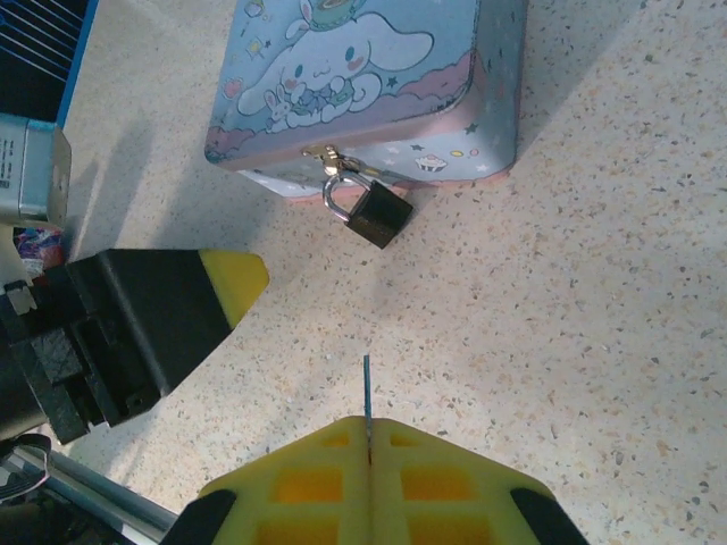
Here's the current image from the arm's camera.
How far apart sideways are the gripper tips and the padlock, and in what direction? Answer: right: 0.006 m
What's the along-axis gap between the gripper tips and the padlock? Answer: 0.175 m
